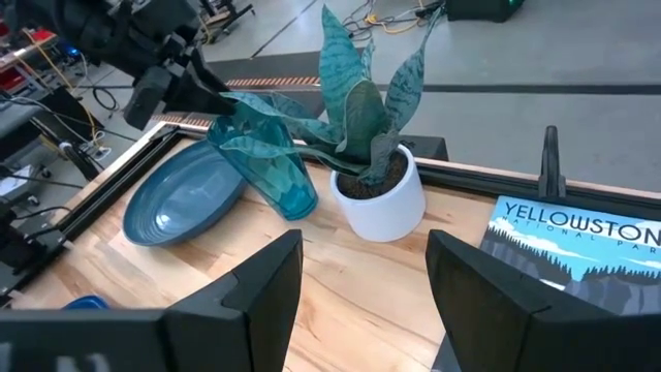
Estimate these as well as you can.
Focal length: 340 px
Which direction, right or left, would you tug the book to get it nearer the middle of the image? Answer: Left.
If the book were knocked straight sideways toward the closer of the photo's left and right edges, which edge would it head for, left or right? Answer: Right.
